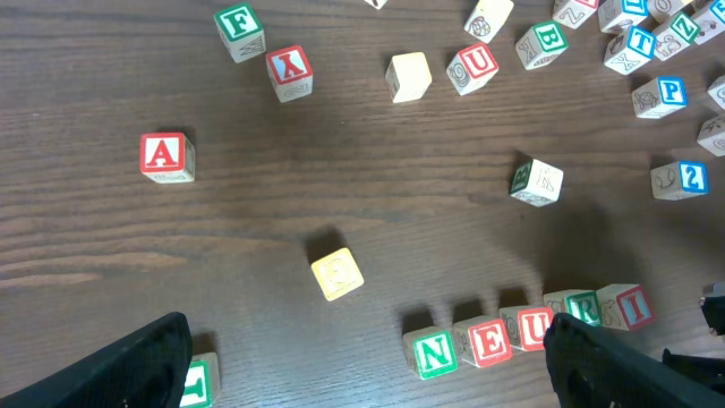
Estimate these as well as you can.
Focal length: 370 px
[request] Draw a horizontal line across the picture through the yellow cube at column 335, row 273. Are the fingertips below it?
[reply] Yes.
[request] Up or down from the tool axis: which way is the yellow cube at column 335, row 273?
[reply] Down.
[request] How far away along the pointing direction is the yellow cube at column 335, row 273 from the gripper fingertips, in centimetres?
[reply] Approximately 14.9 cm.
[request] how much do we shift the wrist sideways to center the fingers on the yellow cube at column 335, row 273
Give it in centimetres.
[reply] Left: 2.1 cm.
